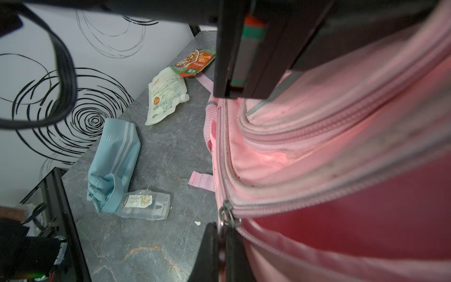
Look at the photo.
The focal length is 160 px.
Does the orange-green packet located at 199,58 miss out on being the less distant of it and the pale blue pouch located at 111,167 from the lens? yes
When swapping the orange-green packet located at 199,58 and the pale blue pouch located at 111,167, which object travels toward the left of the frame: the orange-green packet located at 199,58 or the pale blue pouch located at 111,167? the orange-green packet
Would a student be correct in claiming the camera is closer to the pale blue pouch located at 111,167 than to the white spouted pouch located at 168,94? yes
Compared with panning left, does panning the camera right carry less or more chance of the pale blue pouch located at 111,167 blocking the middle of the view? less
